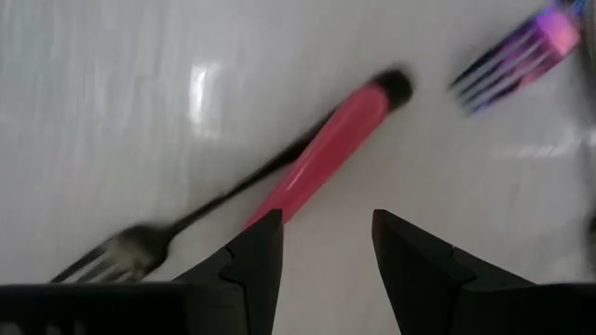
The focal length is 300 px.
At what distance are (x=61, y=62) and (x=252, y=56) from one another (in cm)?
10.3

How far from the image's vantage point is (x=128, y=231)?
0.592ft

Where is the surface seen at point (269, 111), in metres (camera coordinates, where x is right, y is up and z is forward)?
(-0.018, 0.035, 0.177)

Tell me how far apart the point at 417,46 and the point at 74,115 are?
0.201 m

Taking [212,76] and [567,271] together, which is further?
[567,271]

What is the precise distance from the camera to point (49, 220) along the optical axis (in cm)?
17.4

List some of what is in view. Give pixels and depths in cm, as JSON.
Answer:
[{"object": "red-handled fork", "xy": [320, 153], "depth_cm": 17.4}]

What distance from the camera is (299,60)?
0.570 feet

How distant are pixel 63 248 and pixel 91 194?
38 mm

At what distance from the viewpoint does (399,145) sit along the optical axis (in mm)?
188

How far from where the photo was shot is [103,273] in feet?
0.595

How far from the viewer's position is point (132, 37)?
0.163 m

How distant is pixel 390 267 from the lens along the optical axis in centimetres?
8.9

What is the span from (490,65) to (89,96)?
0.776 ft

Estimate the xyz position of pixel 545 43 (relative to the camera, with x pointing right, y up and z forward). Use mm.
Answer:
(148, 78, 181)

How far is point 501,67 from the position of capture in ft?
0.609

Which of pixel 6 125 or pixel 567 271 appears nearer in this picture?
pixel 6 125
